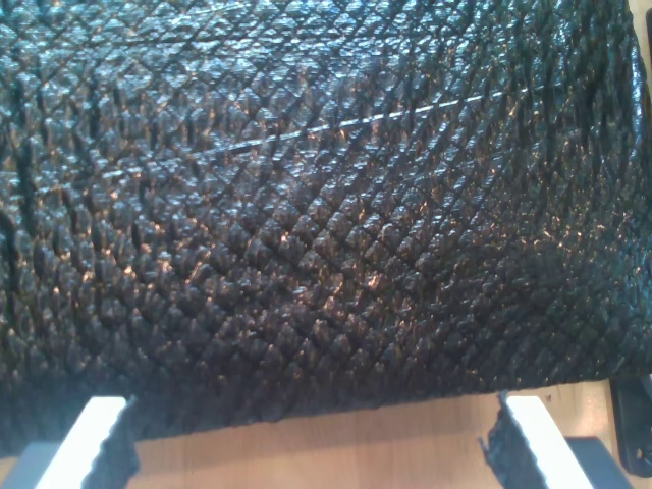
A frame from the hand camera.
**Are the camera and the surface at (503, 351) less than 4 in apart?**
No.

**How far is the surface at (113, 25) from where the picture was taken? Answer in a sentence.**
Along the camera's viewing axis, the surface at (113, 25) is 8.9 in out.

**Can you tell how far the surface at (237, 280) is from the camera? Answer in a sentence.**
In camera coordinates, the surface at (237, 280) has a depth of 8.3 in.

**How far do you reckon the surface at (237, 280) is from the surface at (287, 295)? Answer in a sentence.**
The actual distance between the surface at (237, 280) and the surface at (287, 295) is close to 0.7 in.

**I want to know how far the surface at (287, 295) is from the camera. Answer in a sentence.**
Measured from the camera, the surface at (287, 295) is 8.4 in away.

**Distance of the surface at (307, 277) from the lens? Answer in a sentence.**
From the look of it, the surface at (307, 277) is 8.5 in from the camera.

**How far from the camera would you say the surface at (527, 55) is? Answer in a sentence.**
Measured from the camera, the surface at (527, 55) is 10.4 in away.

